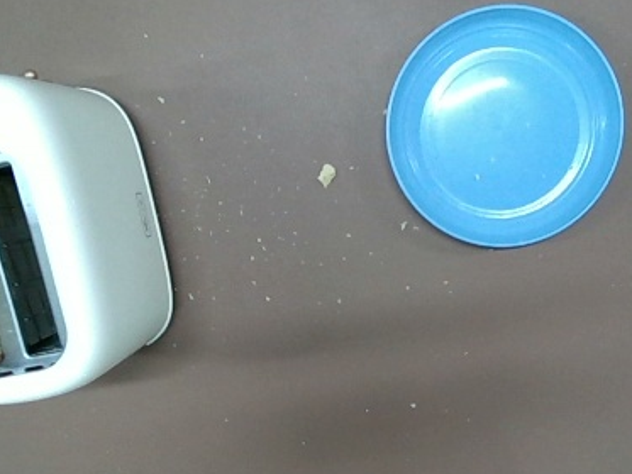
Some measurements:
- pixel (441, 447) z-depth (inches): 23.8
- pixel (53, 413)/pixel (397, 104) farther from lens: pixel (53, 413)
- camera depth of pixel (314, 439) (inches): 24.2
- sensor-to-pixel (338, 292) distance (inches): 23.5
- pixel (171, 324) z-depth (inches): 24.3
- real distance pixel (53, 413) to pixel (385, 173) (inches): 15.3
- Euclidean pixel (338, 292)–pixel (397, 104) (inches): 6.9
